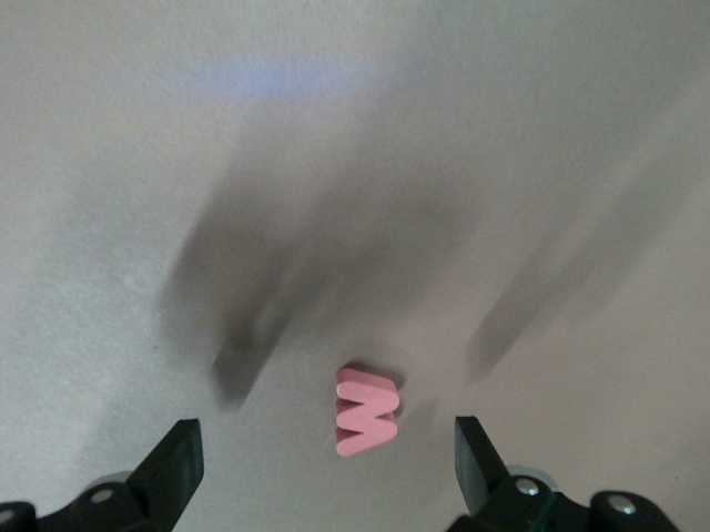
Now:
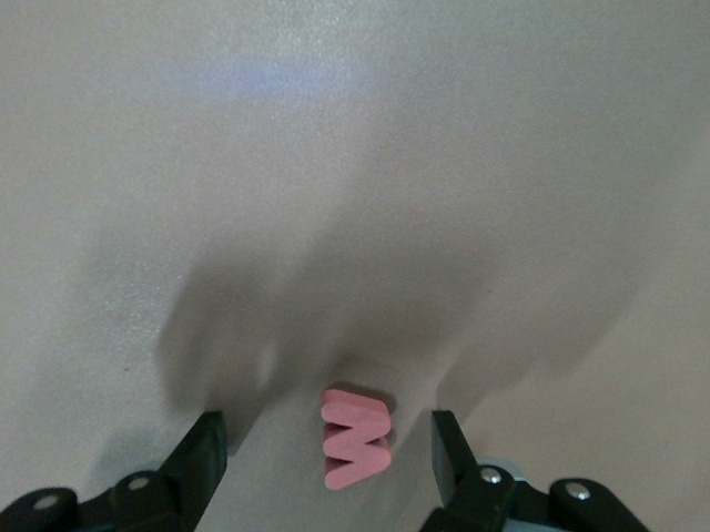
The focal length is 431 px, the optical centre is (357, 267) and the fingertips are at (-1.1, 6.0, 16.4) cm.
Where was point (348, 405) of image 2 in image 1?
[361, 384]
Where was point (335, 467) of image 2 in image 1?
[346, 436]
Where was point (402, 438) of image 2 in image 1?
[408, 409]
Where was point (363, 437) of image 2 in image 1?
[373, 412]
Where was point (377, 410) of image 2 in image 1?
[387, 389]
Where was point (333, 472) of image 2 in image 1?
[344, 441]
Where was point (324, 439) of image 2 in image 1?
[337, 412]
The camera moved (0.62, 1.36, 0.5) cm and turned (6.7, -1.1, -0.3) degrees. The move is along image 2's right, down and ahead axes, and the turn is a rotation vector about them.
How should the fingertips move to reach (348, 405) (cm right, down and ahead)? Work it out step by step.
In image 1: (361, 384)
Lens distortion: small
Corrected for the turn = (361, 384) rotated by (-6.7, 1.1, 0.3) degrees = (369, 440)
Parallax in y = 440 - 405 = 35 px
Pixels from centre = 440 - 267 = 173 px
Depth = (focal length * move down - pixels from centre * move ahead) / parallax = (431 * 1.36 - 173 * 0.5) / 35 = (586.16 - 86.5) / 35 = 499.66 / 35 = 14.3 cm
Right of the camera = (x - centre x) * depth / focal length = (348 - 357) * 14.3 / 431 = -0.3 cm
Down from the camera = (y - centre y) * depth / focal length = (405 - 267) * 14.3 / 431 = 4.6 cm
Offset = (right, down, depth) - fingertips = (-0.3, 4.6, 14.3) - (-1.1, 6.0, 16.4) = (0.8, -1.4, -2.1) cm
Would the fingertips close on that exact spot? maybe
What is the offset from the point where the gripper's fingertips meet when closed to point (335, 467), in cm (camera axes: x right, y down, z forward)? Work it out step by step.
In image 1: (346, 436)
Lens distortion: small
Corrected for the turn = (346, 436) rotated by (-6.7, 1.1, 0.3) degrees = (353, 497)
Parallax in y = 497 - 467 = 30 px
Pixels from centre = 497 - 267 = 230 px
Depth = (focal length * move down - pixels from centre * move ahead) / parallax = (431 * 1.36 - 230 * 0.5) / 30 = (586.16 - 115) / 30 = 471.16 / 30 = 15.7 cm
Right of the camera = (x - centre x) * depth / focal length = (335 - 357) * 15.7 / 431 = -0.8 cm
Down from the camera = (y - centre y) * depth / focal length = (467 - 267) * 15.7 / 431 = 7.3 cm
Offset = (right, down, depth) - fingertips = (-0.8, 7.3, 15.7) - (-1.1, 6.0, 16.4) = (0.3, 1.3, -0.7) cm
Would the fingertips close on that exact spot? maybe
